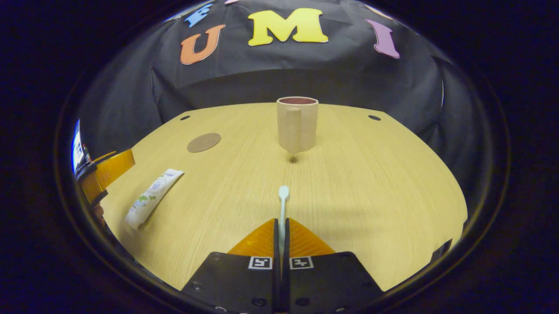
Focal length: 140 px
Query: So is the toothbrush at [283, 200] further from the camera than 70 millimetres, would you say?
Result: yes
Query: How far into the scene is the cup at [297, 124], counting from the camera?
Result: approx. 195 millimetres
Query: Find the depth of pixel [257, 188].
Result: approx. 193 millimetres
Query: Based on this photo, what's the distance between the toothbrush at [283, 200] and pixel [347, 113]?
Result: approx. 456 millimetres
Query: Tell me whether pixel [207, 122] is closer to the camera than pixel [239, 172].
Result: no
Query: Camera distance of pixel [231, 84]?
Result: approx. 527 millimetres
